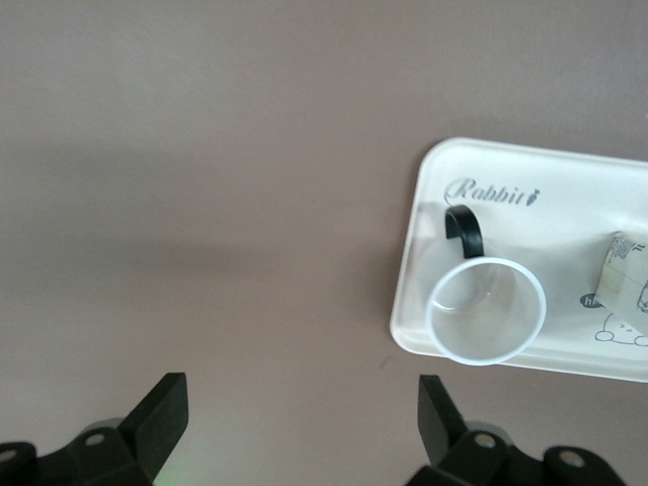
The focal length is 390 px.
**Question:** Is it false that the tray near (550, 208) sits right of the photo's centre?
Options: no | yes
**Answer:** no

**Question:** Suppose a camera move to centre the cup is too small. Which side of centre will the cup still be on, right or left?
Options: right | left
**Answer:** right

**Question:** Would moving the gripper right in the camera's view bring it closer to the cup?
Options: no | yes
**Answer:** yes

